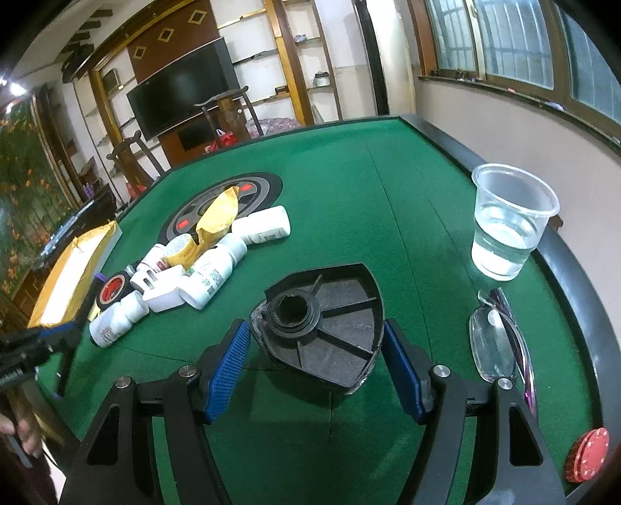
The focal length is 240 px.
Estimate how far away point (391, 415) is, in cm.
10.6
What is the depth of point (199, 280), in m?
0.189
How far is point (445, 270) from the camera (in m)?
0.168
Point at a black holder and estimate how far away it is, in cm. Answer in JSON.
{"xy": [330, 330], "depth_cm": 10.5}
